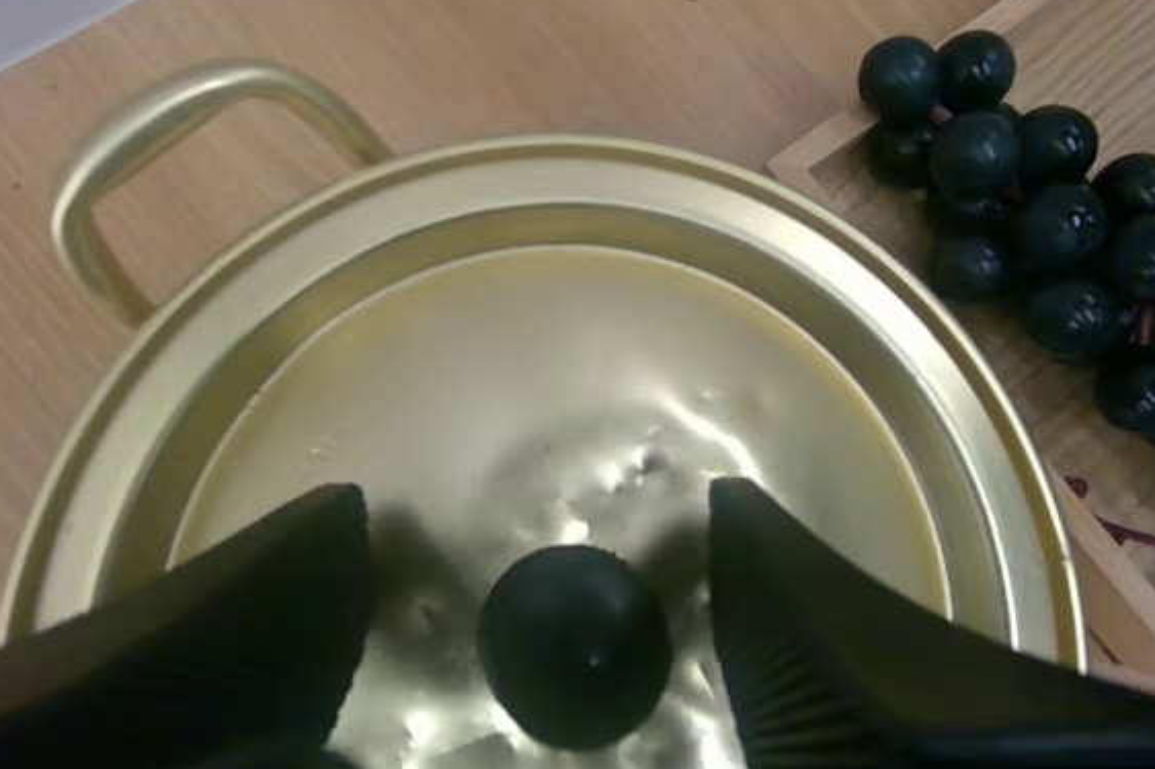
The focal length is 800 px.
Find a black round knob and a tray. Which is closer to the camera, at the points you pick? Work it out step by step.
Black round knob: pixel (577, 653), depth ≈ 10.3 cm
Tray: pixel (1141, 31), depth ≈ 25.0 cm
Comparison: 10.3 < 25.0
Closer: black round knob
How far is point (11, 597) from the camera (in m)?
0.120
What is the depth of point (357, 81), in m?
0.228
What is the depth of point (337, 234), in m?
0.139
